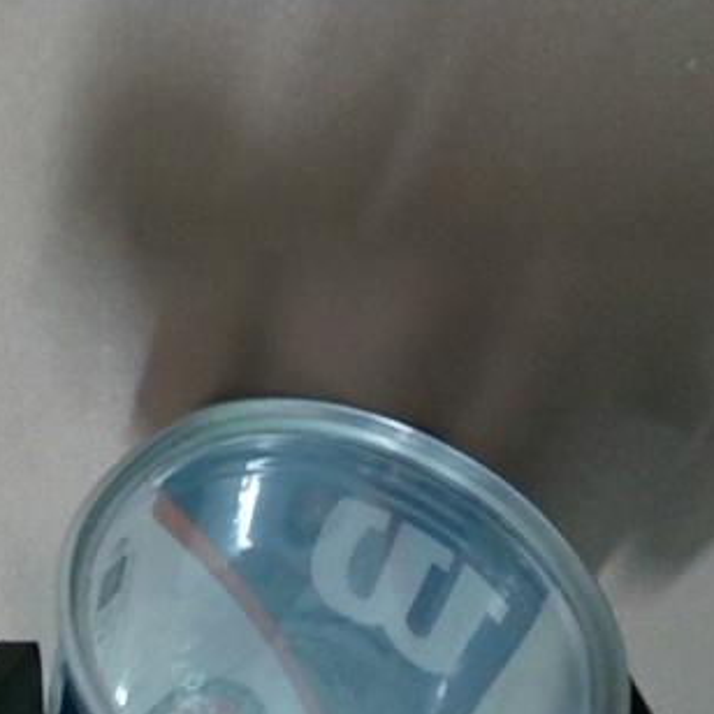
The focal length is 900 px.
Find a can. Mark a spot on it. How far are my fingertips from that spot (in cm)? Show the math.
Where the fingertips would meet: at (307, 702), depth ≈ 16.4 cm
Can: at (344, 689), depth ≈ 15.5 cm
Forward = object depth - fingertip depth = 15.5 - 16.4 = -0.9 cm
Right of the fingertips ≈ 0.7 cm
Down from the fingertips ≈ -0.6 cm
Total distance = sqrt(forward^2 + right^2 + down^2) = sqrt((-0.9)^2 + 0.7^2 + (-0.6)^2) = 1.3 cm
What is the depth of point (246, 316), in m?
0.141
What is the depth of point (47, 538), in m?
0.178
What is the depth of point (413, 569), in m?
0.149
